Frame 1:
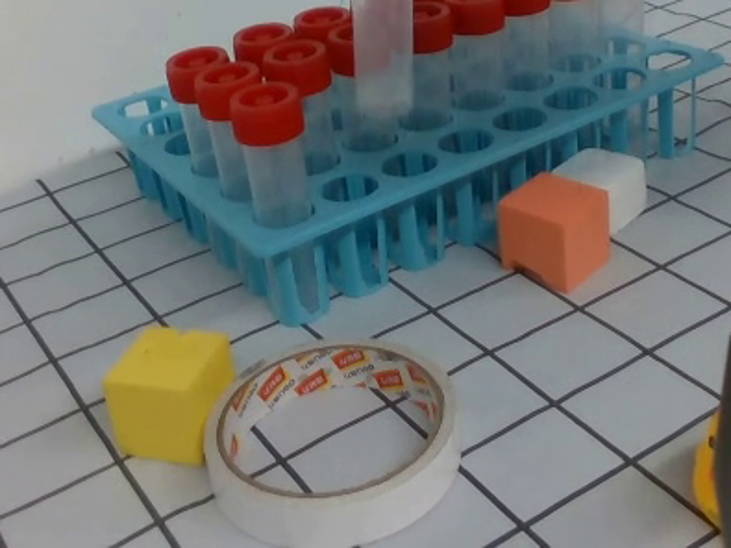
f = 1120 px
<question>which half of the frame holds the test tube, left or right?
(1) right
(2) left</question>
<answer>(1)</answer>
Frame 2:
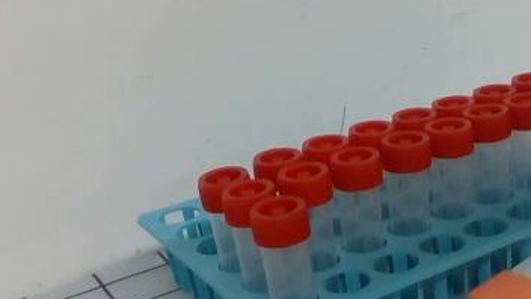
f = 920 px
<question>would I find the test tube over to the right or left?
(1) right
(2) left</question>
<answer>(1)</answer>
